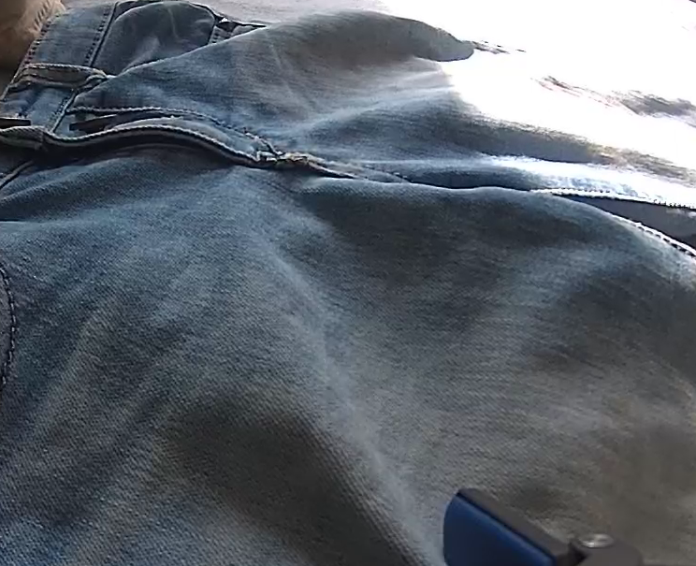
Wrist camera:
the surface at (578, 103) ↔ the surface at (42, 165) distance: 280 mm.
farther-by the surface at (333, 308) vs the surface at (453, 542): 65 mm.
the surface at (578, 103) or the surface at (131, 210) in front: The surface at (131, 210).
